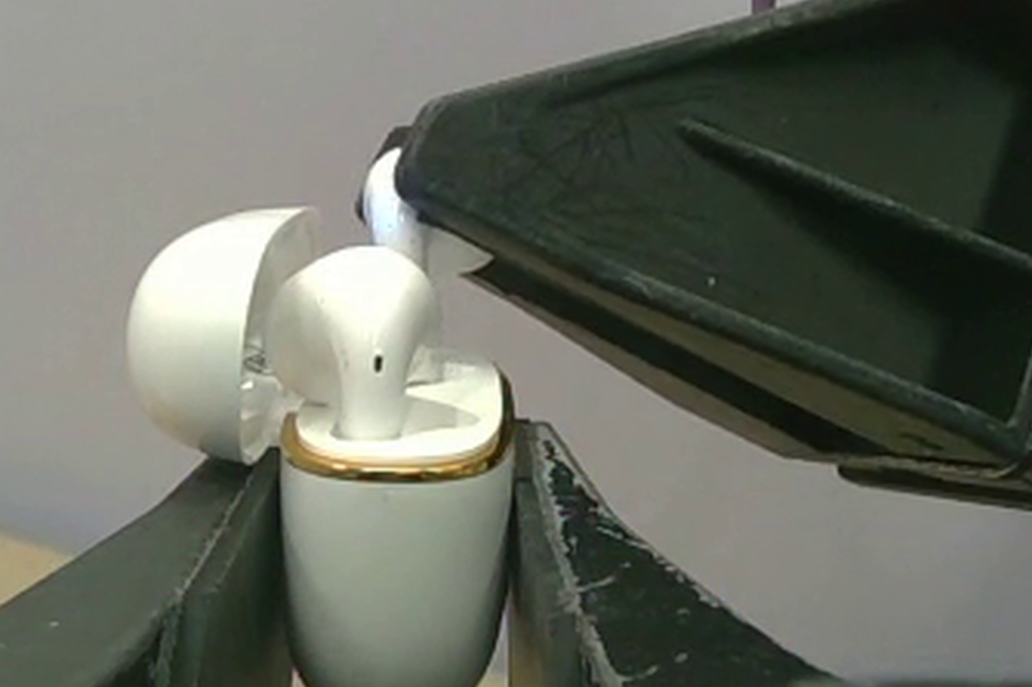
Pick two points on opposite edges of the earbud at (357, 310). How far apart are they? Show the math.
True size ≈ 1.7 cm
Opposite edges: (324, 406), (379, 249)
Size in the image = √((379 − 324)² + (406 − 249)²) = 166 px
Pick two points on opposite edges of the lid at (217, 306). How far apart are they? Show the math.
True size ≈ 2.2 cm
Opposite edges: (190, 445), (236, 215)
Size in the image = √((236 − 190)² + (445 − 215)²) = 235 px
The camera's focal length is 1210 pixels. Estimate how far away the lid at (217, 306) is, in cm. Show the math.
Distance from the camera = focal length × true size ÷ size in the image = 1210 × 2.2 ÷ 235 = 11.3 cm
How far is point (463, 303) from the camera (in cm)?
71.1
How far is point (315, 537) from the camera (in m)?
0.11
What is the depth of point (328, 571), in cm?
10.9
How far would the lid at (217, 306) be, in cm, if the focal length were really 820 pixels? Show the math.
Distance from the camera = focal length × true size ÷ size in the image = 820 × 2.2 ÷ 235 = 7.7 cm
